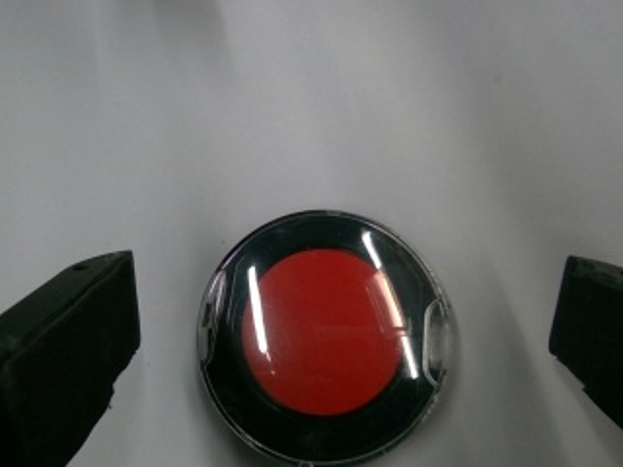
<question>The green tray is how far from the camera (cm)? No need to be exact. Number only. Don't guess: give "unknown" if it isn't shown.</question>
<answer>unknown</answer>
<question>What is the distance between the spot at (82, 30) and the red disc at (324, 337), measured point to point (cm)? No need to be exact. Number only. Don't guess: give "unknown" if it isn't shown.</question>
<answer>14</answer>
<question>Depth to the spot at (76, 67), please. Measure in cm. No need to be exact. Number only.</question>
<answer>14</answer>
<question>Camera distance of the spot at (489, 308) (cm)? No need to be exact. Number only.</question>
<answer>11</answer>
